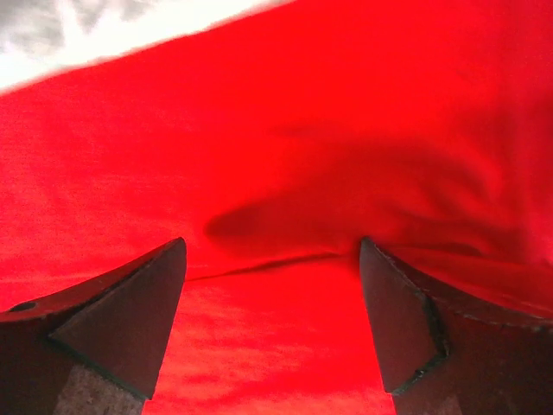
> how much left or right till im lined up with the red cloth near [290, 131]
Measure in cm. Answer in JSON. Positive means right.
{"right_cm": 0.8}
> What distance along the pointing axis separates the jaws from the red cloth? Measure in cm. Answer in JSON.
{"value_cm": 3.0}
